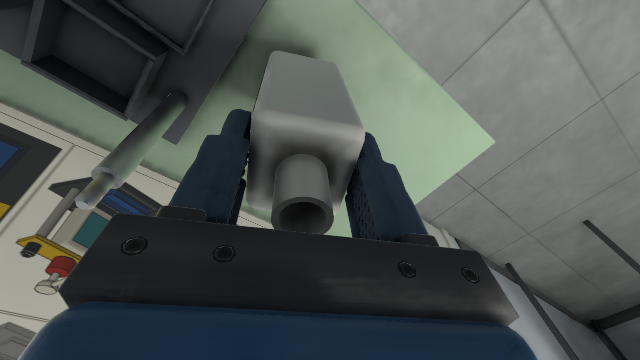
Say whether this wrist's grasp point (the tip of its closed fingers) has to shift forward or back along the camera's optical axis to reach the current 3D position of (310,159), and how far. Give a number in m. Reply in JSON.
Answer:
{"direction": "back", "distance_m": 0.035}

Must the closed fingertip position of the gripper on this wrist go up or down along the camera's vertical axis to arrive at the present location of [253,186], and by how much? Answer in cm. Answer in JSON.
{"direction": "down", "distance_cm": 2.3}

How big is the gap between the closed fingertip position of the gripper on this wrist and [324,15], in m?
0.115

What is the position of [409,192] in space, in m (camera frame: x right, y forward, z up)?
(0.104, 0.317, -0.015)

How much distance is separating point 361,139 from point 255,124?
4.5 cm

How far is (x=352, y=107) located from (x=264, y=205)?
6.5 cm

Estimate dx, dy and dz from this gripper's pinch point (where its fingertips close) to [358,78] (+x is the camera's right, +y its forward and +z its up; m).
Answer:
(0.043, 0.081, 0.066)

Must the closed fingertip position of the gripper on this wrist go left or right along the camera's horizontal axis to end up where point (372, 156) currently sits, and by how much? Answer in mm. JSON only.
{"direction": "right", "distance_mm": 35}

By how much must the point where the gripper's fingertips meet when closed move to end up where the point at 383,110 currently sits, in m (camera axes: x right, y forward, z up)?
(0.069, 0.101, 0.044)

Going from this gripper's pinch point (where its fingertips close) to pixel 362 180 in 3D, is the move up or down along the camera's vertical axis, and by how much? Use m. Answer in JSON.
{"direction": "down", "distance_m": 0.020}

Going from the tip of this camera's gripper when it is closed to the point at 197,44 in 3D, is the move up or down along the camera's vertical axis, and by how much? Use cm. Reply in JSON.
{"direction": "up", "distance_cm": 7.8}

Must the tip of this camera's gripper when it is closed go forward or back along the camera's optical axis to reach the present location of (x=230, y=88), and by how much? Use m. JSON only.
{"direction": "forward", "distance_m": 0.080}

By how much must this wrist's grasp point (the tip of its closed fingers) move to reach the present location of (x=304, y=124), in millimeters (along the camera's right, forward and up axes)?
(4, -40, 2)

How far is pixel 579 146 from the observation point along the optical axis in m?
1.284

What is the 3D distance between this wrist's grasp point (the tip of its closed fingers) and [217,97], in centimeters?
12.5

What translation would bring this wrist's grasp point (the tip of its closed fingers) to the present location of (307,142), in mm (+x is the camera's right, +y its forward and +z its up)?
(5, -36, -4)

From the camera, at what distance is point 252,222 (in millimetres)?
316

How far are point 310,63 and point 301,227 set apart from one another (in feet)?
0.373

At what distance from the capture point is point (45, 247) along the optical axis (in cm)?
21.6

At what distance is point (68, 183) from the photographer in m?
0.233
